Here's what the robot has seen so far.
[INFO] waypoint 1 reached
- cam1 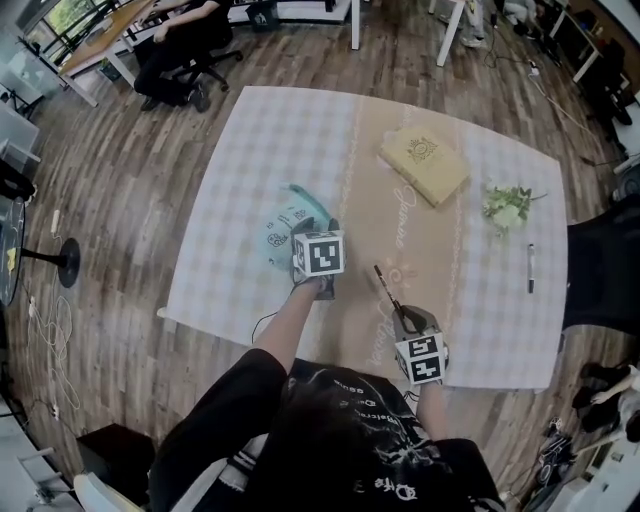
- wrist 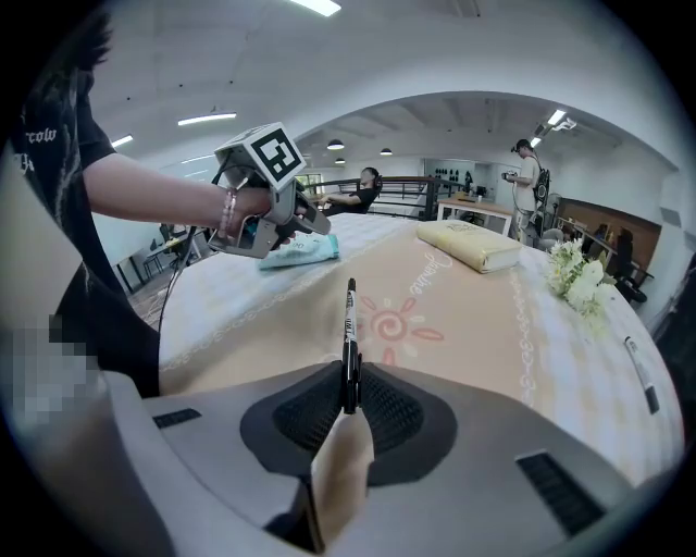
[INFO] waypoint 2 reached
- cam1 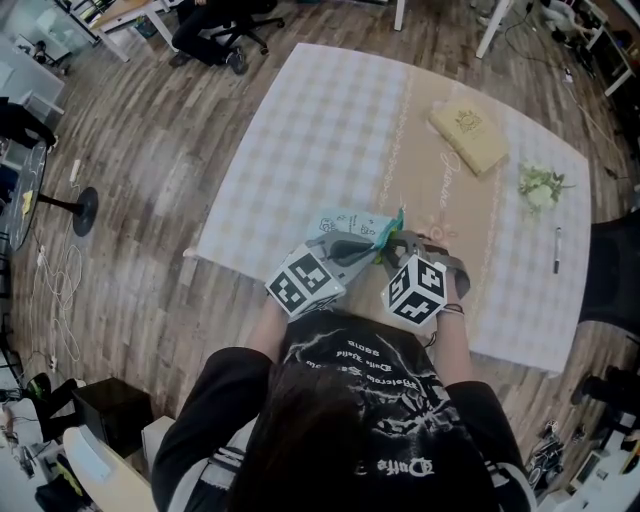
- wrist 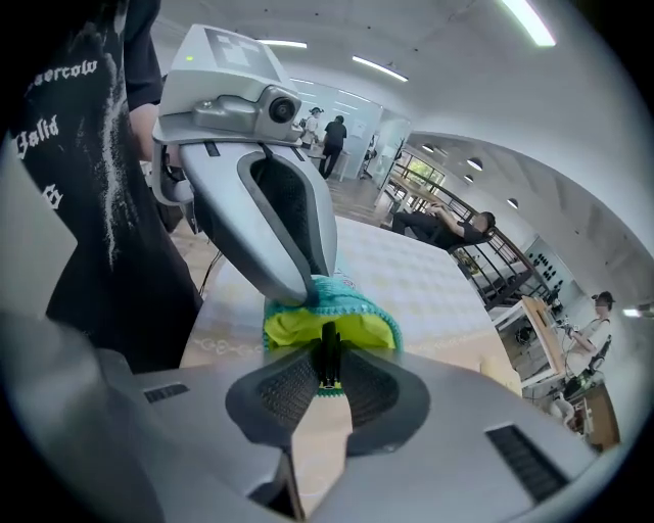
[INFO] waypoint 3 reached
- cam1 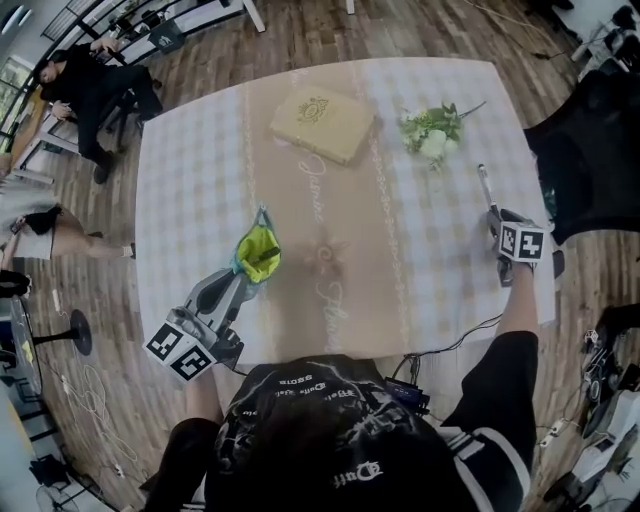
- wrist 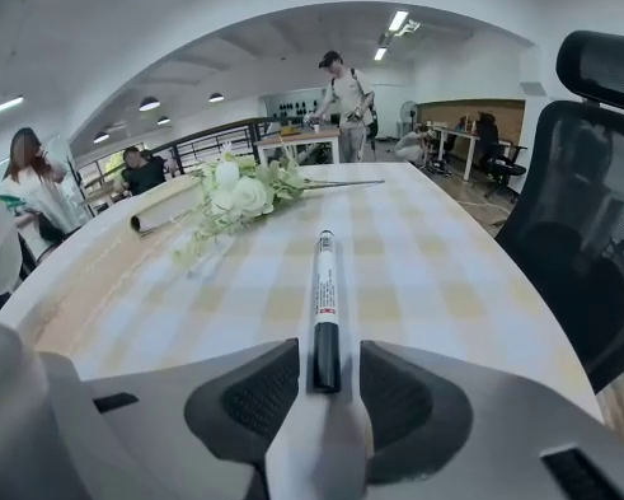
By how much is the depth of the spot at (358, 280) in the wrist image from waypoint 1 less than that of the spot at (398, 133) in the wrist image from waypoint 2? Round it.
139 inches

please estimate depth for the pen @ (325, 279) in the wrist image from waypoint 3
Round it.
5 inches

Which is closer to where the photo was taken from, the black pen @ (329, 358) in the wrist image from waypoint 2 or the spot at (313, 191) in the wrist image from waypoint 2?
the black pen @ (329, 358) in the wrist image from waypoint 2

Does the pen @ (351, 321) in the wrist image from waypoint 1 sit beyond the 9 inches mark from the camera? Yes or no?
no

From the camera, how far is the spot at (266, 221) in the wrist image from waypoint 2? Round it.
3 inches

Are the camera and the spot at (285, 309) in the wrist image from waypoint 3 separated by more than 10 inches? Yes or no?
no

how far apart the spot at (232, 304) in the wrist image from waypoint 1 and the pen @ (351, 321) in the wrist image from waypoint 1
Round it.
8 inches

